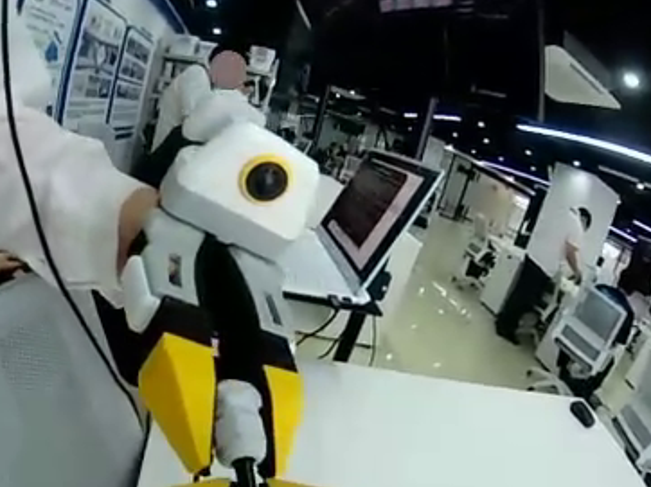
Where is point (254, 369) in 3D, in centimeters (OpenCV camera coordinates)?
(-2.7, 4.8, 13.8)

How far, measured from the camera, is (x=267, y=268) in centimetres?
20.1

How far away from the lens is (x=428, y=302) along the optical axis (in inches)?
143.96

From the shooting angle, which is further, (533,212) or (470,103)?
(533,212)

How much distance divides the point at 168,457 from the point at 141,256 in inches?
13.34

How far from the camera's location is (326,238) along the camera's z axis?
0.825 metres

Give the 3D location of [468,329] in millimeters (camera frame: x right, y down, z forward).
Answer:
(1363, 744, 3320)

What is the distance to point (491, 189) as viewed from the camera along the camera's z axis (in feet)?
17.771

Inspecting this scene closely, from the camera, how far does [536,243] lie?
3410 mm

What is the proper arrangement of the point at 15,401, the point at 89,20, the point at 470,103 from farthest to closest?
the point at 89,20 > the point at 470,103 > the point at 15,401

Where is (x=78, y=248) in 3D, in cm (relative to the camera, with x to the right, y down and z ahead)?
(-17.4, -0.2, 22.9)

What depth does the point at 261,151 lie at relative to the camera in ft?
0.628

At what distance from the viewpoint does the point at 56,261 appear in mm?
230

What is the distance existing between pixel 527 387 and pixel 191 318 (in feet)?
10.396

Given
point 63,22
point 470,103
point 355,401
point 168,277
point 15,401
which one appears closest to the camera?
point 168,277

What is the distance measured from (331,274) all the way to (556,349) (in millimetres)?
3096

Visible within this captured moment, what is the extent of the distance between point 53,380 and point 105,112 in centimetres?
309.2

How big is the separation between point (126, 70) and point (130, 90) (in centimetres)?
24.9

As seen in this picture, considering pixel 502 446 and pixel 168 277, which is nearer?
pixel 168 277

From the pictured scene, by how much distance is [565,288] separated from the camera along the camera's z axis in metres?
3.108

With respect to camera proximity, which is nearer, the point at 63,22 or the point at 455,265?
the point at 63,22

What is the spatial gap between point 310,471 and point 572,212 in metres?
3.785

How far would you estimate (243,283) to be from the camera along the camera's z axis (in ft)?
0.571
